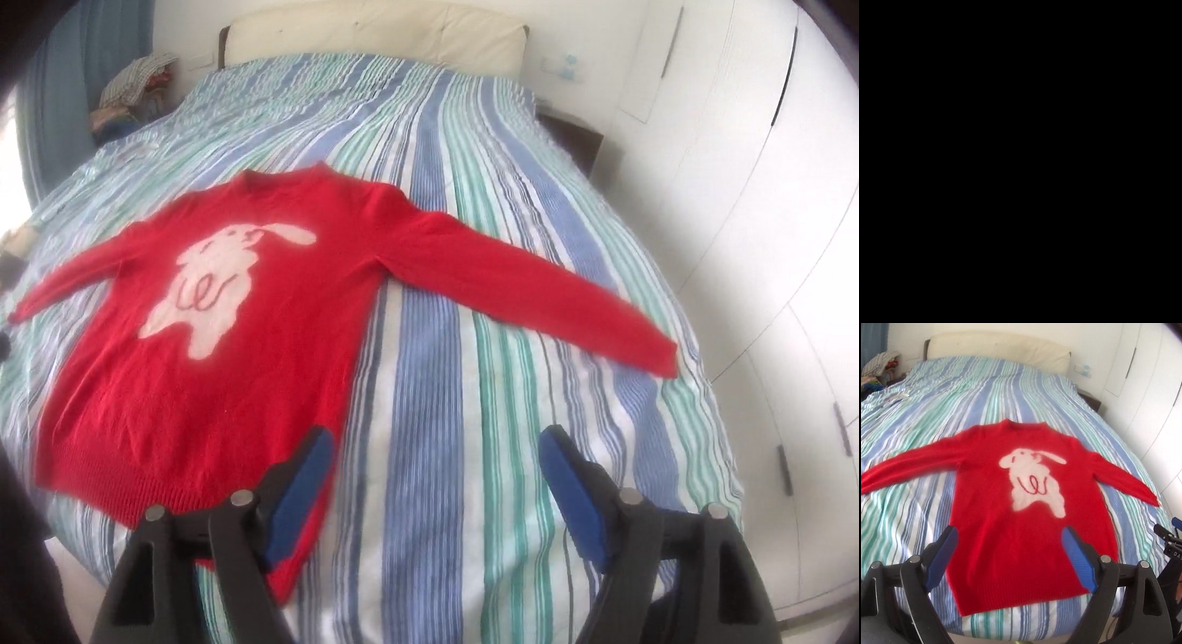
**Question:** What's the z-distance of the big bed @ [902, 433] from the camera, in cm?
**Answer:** Approx. 36.6 cm.

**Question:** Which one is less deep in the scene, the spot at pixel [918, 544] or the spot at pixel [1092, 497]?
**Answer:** The spot at pixel [918, 544].

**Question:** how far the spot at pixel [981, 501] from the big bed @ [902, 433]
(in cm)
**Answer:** Approx. 37.7 cm.

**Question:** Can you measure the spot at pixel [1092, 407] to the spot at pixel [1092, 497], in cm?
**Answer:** Approx. 163.3 cm.

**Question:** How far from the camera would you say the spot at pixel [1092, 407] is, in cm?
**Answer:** Approx. 151.5 cm.

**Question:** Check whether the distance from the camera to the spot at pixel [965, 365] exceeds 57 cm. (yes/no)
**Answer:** Yes.

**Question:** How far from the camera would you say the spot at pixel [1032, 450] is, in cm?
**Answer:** Approx. 42.5 cm.

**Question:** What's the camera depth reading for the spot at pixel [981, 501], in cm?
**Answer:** Approx. 28.1 cm.

